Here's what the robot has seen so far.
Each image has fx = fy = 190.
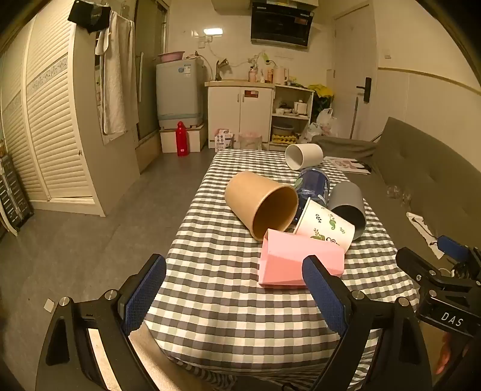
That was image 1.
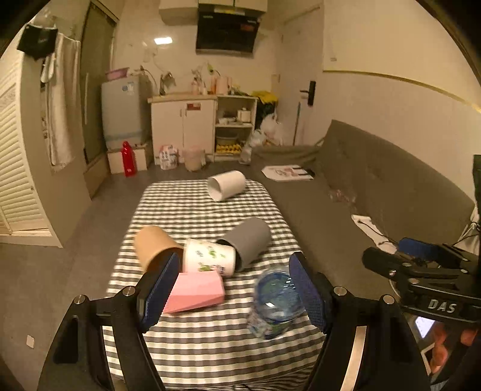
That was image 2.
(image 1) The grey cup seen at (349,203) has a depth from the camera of 24.0 centimeters.
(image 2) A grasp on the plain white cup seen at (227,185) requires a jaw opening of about 7.3 centimeters.
